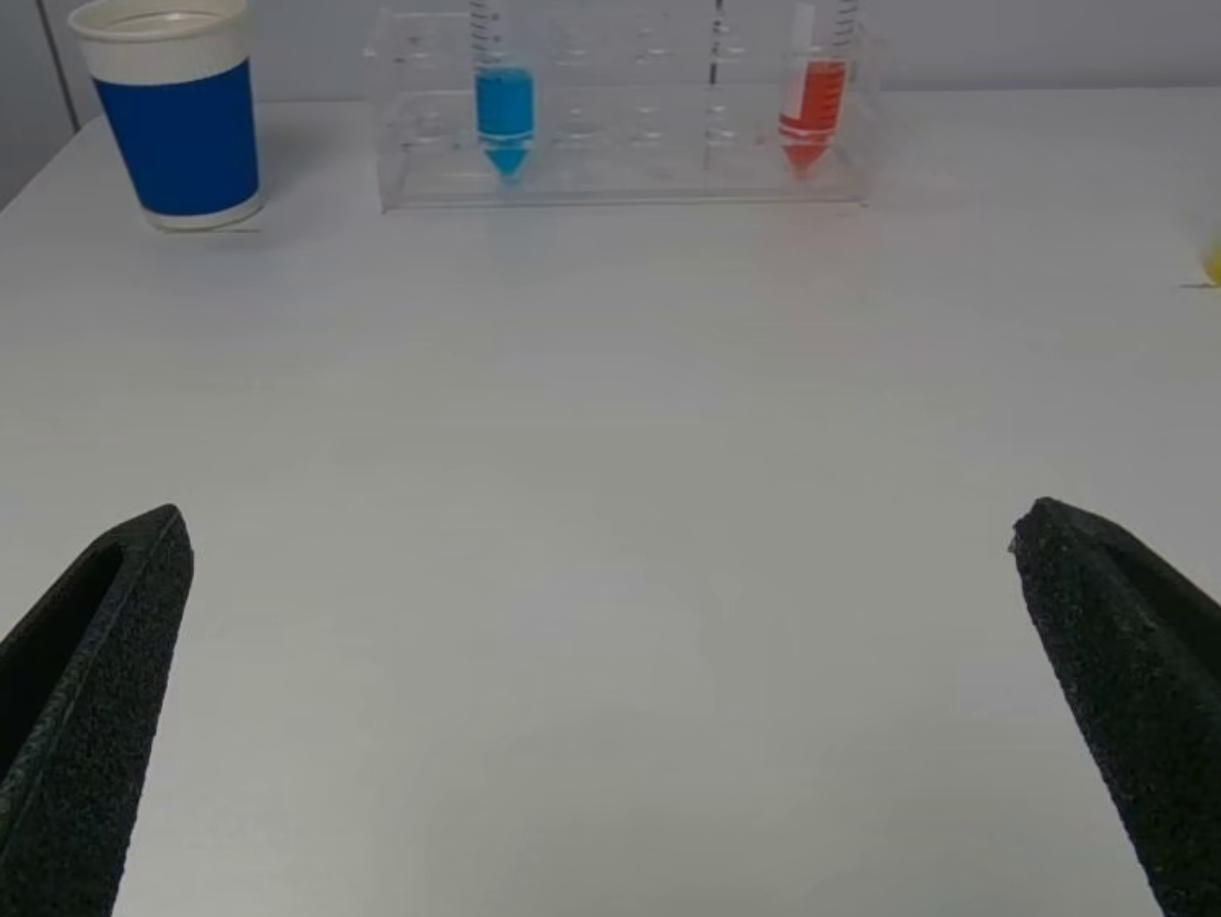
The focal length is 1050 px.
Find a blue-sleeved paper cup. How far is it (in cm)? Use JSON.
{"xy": [163, 38], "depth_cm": 43.9}
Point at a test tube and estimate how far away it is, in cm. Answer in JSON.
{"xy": [503, 82], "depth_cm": 50.0}
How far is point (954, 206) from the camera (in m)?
0.511
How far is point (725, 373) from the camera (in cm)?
39.7
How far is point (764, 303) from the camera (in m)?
0.440
